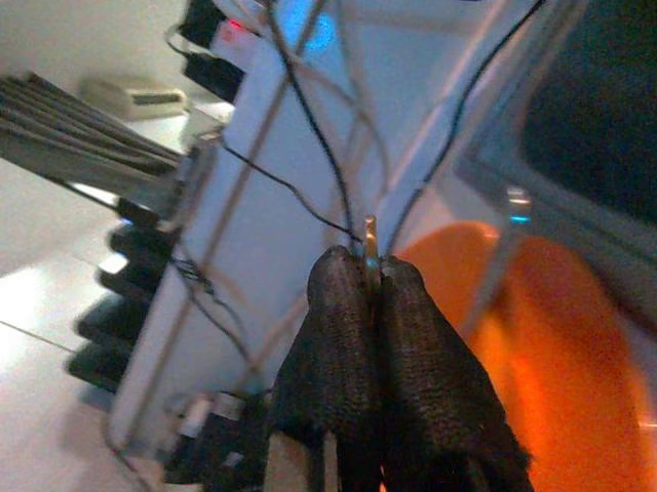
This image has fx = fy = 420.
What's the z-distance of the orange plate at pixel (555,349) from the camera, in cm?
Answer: 17.3 cm.
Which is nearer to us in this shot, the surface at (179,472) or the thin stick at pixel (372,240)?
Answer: The thin stick at pixel (372,240).
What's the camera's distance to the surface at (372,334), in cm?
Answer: 7.2 cm.
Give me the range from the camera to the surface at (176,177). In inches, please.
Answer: 17.5 in.
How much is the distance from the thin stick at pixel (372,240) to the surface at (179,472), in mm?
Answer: 561 mm.
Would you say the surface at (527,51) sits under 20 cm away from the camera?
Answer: No.
